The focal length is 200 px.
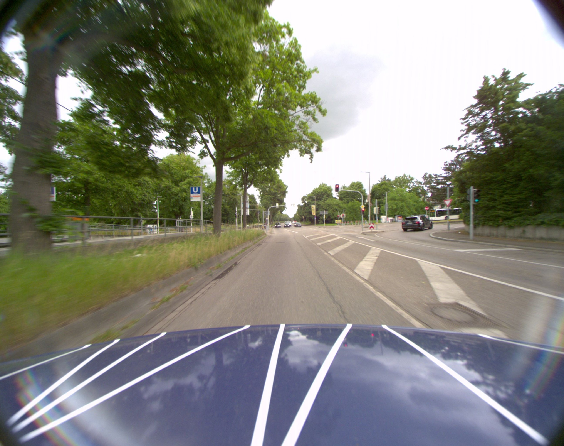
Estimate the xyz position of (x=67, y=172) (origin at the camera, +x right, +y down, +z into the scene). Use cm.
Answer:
(-427, -104, 391)

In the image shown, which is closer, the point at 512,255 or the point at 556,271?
the point at 556,271

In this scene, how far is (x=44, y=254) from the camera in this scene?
3894 mm

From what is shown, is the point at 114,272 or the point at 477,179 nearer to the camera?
the point at 114,272

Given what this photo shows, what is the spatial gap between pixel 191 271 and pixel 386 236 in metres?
17.4

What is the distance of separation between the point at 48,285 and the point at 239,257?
21.4ft

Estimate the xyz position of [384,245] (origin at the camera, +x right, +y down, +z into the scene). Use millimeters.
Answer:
(6451, 1254, 12566)

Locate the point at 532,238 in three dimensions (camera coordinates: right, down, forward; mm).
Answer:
(13772, 731, 10958)

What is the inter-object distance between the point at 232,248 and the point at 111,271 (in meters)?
6.48

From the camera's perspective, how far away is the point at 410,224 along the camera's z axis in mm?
21466

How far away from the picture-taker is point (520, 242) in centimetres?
1083

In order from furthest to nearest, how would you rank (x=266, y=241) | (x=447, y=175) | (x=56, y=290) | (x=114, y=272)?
(x=447, y=175), (x=266, y=241), (x=114, y=272), (x=56, y=290)

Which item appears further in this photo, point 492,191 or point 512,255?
point 492,191

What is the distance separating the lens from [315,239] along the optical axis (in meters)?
17.1

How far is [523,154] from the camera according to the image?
10504 millimetres

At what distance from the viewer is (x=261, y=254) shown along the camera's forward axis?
10.9 metres

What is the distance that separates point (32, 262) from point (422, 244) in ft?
52.2

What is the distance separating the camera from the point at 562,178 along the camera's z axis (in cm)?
918

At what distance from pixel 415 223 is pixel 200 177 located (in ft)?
70.0

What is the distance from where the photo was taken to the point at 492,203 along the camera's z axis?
506 inches

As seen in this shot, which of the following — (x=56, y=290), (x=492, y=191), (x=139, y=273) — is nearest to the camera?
(x=56, y=290)

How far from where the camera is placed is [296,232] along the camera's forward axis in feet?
95.2

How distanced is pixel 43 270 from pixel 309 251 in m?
9.18
